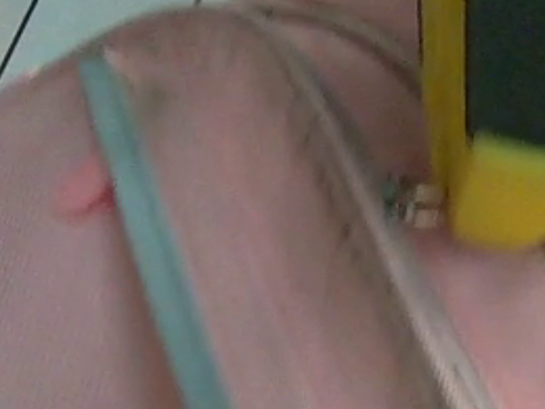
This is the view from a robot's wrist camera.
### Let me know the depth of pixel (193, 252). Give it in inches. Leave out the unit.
7.6

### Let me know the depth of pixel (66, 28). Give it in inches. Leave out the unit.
17.2

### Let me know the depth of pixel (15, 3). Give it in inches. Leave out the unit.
18.2

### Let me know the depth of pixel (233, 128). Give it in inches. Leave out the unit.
8.1

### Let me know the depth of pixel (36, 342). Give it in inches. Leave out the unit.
8.3

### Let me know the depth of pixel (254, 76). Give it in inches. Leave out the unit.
8.3

